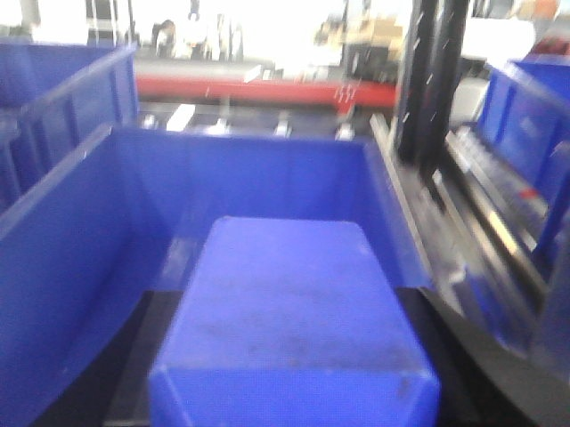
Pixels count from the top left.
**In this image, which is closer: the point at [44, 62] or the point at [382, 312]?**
The point at [382, 312]

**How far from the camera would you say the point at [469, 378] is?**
~8.0 centimetres

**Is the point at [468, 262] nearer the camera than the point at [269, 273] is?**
No

